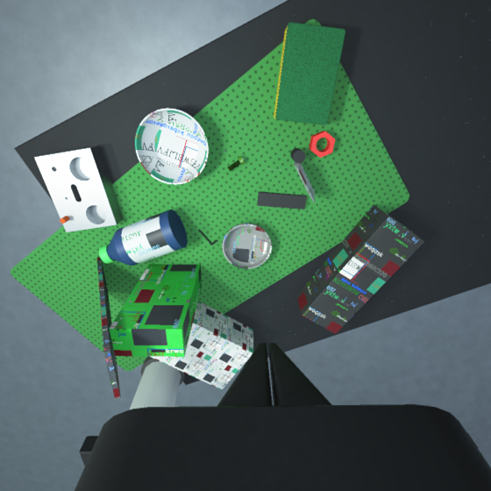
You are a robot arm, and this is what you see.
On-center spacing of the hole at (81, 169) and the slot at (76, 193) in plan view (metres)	0.04
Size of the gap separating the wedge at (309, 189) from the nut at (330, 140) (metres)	0.02
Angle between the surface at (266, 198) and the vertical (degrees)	90
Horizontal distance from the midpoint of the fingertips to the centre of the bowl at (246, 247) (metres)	0.11
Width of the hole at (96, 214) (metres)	0.03
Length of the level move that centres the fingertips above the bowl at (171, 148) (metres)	0.13
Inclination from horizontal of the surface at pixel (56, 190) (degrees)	0
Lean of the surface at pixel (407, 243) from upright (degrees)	90
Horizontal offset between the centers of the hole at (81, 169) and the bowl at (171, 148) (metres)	0.14
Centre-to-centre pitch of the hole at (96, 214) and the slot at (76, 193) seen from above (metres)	0.04
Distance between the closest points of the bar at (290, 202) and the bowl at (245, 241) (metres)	0.03
